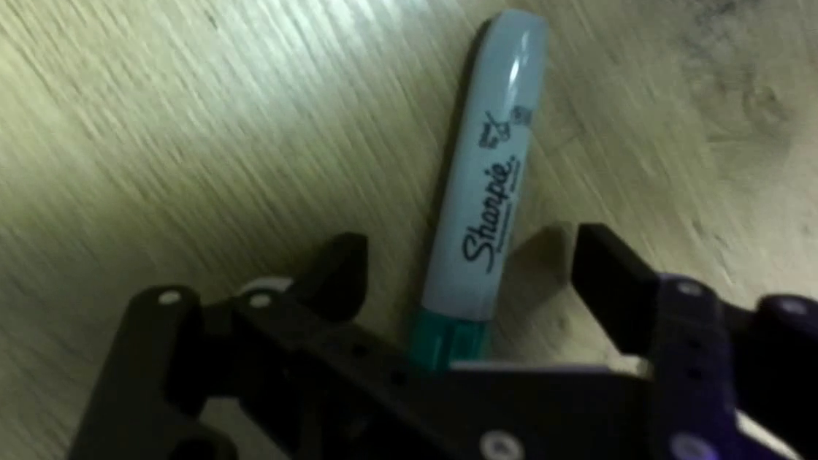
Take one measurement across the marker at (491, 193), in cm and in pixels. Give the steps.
Actual size ≈ 2.0 cm
Endpoints: (446, 183), (518, 199)
Size in the image = √((518 - 446)² + (199 - 183)²) = 74 px
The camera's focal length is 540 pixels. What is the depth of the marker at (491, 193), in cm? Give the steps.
Distance = focal length · actual size / size in the image = 540 · 2.0 / 74 = 14.6 cm
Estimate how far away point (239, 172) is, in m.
0.143
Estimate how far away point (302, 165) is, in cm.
14.7
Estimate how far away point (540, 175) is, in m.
0.164
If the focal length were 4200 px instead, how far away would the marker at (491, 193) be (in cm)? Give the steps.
Distance = focal length · actual size / size in the image = 4200 · 2.0 / 74 = 113.5 cm
